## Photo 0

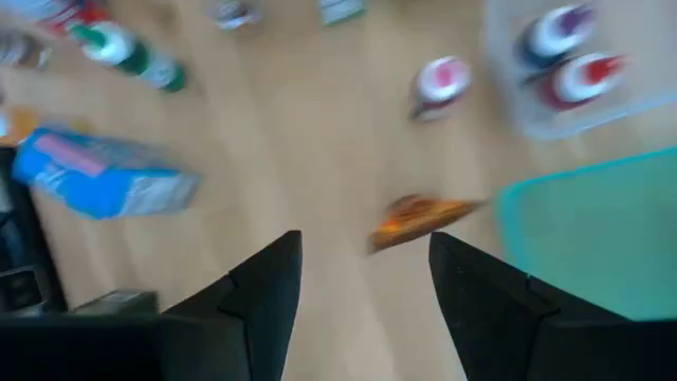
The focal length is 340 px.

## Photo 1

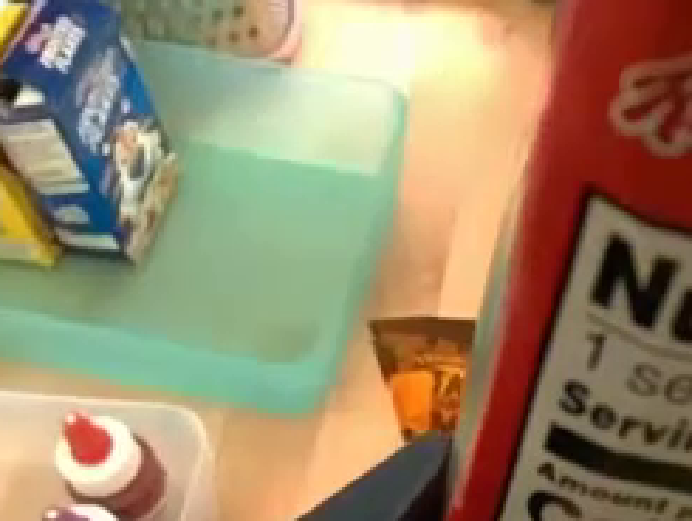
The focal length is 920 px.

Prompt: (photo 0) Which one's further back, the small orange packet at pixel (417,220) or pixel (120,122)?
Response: pixel (120,122)

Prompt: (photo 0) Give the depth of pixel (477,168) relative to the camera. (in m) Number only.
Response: 0.326

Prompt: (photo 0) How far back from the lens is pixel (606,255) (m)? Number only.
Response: 0.312

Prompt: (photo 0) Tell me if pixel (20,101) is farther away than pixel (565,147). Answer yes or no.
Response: yes

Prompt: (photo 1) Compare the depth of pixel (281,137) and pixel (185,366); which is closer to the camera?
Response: pixel (185,366)

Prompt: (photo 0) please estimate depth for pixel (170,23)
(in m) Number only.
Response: 0.363

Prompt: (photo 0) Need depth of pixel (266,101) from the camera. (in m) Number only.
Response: 0.352

